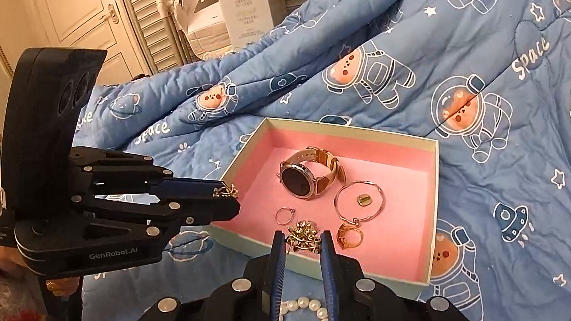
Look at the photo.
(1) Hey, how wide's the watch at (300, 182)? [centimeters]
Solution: About 6.5cm.
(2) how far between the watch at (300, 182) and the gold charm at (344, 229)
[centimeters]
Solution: About 6.4cm.
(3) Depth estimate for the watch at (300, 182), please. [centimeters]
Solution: About 24.4cm.
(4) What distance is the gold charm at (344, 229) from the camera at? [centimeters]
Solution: About 22.5cm.
